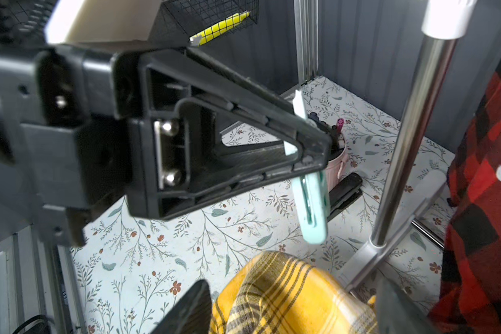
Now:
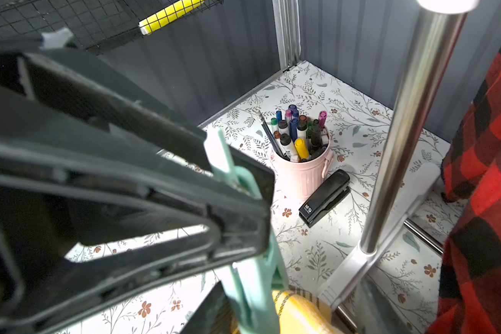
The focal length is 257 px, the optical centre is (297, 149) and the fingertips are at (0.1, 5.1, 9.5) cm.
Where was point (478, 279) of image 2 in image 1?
[473, 256]
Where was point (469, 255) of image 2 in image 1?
[466, 237]
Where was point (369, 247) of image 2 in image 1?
[379, 240]
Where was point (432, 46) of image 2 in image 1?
[433, 63]
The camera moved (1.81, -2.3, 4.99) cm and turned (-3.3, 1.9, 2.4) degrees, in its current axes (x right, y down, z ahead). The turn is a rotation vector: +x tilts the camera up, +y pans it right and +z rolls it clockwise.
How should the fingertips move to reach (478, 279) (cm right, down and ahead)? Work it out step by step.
Match in image 1: (473, 256)
Lens distortion: small
Corrected for the turn = (473, 256) rotated by (3.3, -1.9, -2.4) degrees = (461, 230)
Shift in y = 230 − 279 = -49 px
Pixels from centre = 230 − 149 = 81 px
Depth = (focal length × move down − pixels from centre × move ahead) / shift = (257 × (-2.3) − 81 × 4.99) / (-49) = (-591.1 − 404.19) / (-49) = -995.29 / (-49) = 20.3 cm
Right of the camera ≈ 14.3 cm
Down from the camera ≈ 9.7 cm
From the fingertips = (right, down, depth) − fingertips = (14.3, 9.7, 20.3) − (0.1, 5.1, 9.5) = (14.2, 4.6, 10.8) cm
Is that point where the fingertips would close? no
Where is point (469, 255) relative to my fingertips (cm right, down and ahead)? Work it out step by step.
Match in image 1: (466, 237)
Lens distortion: small
Corrected for the turn = (466, 237) rotated by (3.3, -1.9, -2.4) degrees = (454, 212)
Shift in y = 212 − 255 = -43 px
Pixels from centre = 212 − 149 = 63 px
Depth = (focal length × move down − pixels from centre × move ahead) / shift = (257 × (-2.3) − 63 × 4.99) / (-43) = (-591.1 − 314.37) / (-43) = -905.47 / (-43) = 21.1 cm
Right of the camera ≈ 14.2 cm
Down from the camera ≈ 8.2 cm
From the fingertips = (right, down, depth) − fingertips = (14.2, 8.2, 21.1) − (0.1, 5.1, 9.5) = (14.1, 3.1, 11.6) cm
Is that point where the fingertips would close? no
